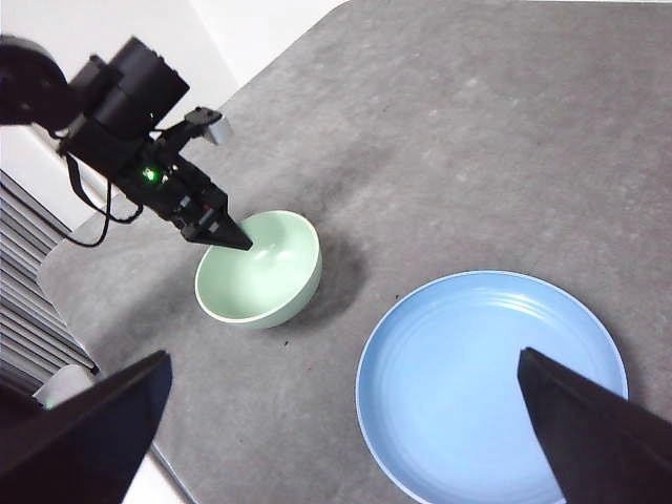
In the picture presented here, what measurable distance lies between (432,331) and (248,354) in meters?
0.193

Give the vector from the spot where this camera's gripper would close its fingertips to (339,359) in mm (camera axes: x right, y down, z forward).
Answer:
(-5, 74, 323)

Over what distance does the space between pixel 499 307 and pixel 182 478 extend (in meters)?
0.322

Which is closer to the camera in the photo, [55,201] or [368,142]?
[368,142]

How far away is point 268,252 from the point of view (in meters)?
0.548

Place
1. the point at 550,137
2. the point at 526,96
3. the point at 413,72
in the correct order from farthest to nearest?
the point at 413,72
the point at 526,96
the point at 550,137

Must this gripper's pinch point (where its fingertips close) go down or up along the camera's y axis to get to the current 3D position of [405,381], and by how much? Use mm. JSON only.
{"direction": "down", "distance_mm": 82}

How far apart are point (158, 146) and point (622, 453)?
1.398 feet

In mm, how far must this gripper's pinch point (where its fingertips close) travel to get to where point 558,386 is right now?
50

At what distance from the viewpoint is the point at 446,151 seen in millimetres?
580

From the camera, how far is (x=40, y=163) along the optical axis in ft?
4.387

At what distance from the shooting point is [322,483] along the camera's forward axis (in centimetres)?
38.2

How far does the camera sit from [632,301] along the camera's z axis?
0.387 m

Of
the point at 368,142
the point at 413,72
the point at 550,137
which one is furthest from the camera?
the point at 413,72

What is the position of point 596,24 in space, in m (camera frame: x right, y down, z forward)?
(0.337, -0.302, 0.635)

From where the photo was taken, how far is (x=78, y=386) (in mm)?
544

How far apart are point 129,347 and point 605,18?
741mm

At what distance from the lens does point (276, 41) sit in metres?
1.196

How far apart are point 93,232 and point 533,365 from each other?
770 mm

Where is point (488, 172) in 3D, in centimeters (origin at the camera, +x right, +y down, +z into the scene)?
(16.2, -8.8, 53.3)

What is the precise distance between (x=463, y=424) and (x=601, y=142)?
0.335 metres

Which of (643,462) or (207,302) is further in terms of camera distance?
(207,302)

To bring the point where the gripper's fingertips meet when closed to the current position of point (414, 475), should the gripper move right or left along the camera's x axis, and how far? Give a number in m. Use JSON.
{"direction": "right", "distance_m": 0.050}

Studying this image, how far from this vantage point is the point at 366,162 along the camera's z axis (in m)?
0.623

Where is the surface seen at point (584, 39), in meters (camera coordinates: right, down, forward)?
(0.314, -0.277, 0.622)

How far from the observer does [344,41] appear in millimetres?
867
